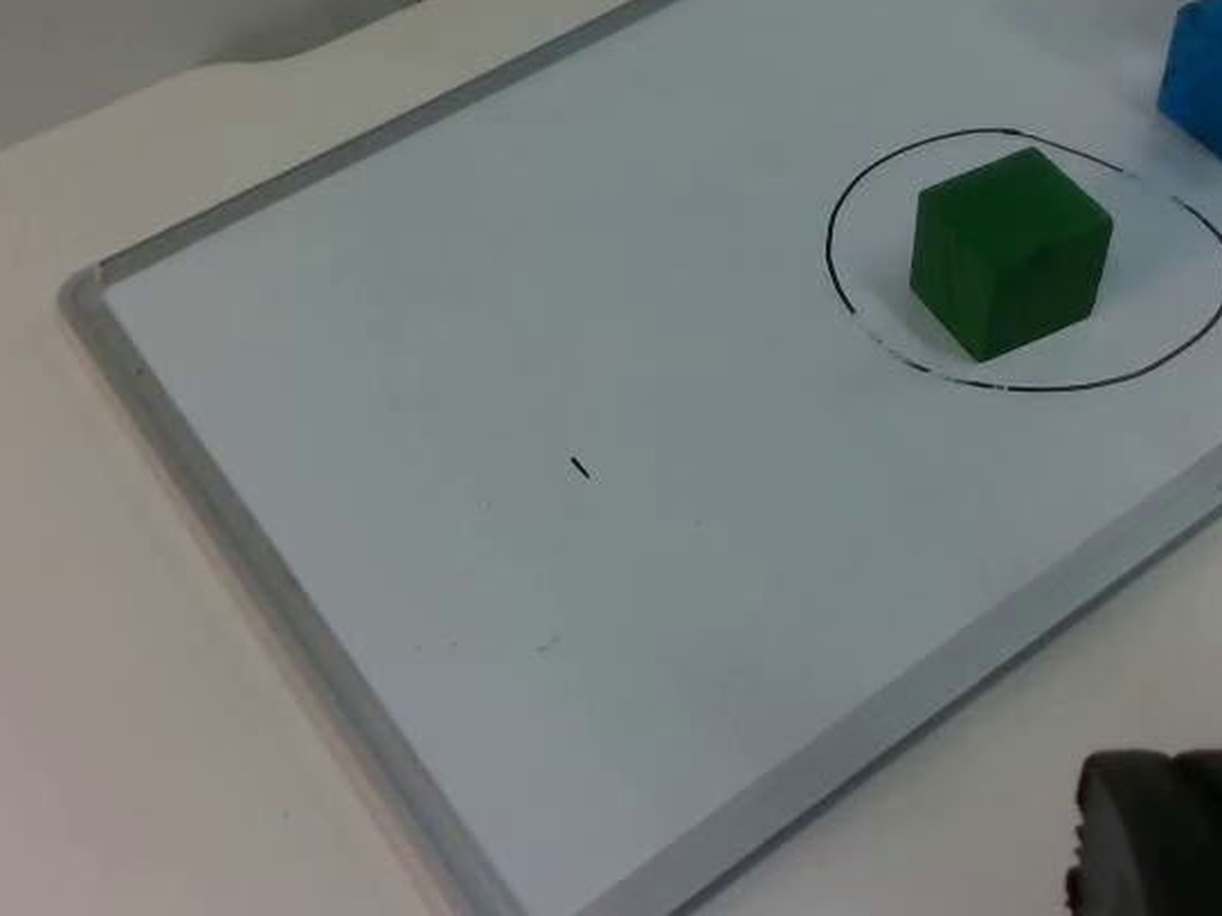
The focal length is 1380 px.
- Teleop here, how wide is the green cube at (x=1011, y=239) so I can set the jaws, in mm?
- I'd put it at 73 mm.
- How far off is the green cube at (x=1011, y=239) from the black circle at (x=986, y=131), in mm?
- About 137 mm apart.
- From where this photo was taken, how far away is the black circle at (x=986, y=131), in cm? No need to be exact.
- That's 60 cm.
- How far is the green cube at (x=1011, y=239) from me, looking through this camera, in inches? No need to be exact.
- Estimated at 19 in.
